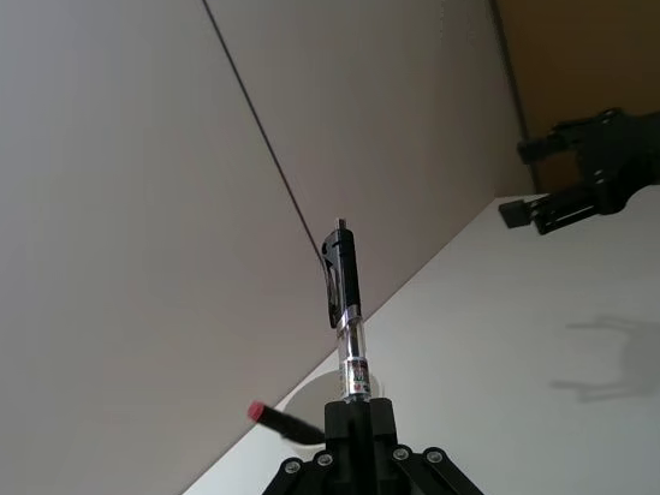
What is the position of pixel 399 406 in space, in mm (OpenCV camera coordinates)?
(68, 156, 460)

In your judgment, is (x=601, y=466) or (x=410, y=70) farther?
(x=410, y=70)

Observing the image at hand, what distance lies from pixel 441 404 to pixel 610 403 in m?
0.141

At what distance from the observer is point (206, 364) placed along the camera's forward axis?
51.4 cm

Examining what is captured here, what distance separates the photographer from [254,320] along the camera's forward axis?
0.548 m

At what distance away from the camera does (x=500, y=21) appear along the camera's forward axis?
823 mm

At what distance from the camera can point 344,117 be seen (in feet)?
1.999

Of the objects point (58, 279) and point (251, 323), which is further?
point (251, 323)

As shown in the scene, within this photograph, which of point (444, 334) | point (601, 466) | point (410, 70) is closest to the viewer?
point (601, 466)

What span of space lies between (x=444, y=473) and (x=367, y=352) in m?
0.429

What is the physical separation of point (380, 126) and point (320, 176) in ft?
0.406

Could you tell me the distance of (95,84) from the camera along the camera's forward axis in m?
0.430

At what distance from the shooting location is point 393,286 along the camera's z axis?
2.242ft

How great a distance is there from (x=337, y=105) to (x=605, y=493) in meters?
0.483

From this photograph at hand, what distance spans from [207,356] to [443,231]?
0.415 metres

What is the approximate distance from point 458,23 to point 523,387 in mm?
561

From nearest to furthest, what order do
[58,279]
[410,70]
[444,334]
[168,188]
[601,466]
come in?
1. [601,466]
2. [58,279]
3. [168,188]
4. [444,334]
5. [410,70]

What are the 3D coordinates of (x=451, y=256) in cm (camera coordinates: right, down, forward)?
(18.0, 1.4, 70.2)

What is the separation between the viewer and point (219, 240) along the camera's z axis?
51.5 cm

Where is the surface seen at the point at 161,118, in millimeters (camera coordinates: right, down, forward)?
(-165, -127, 468)

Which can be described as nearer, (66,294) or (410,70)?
(66,294)

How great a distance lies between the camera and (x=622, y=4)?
2.334 feet

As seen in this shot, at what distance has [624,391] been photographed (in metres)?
0.392
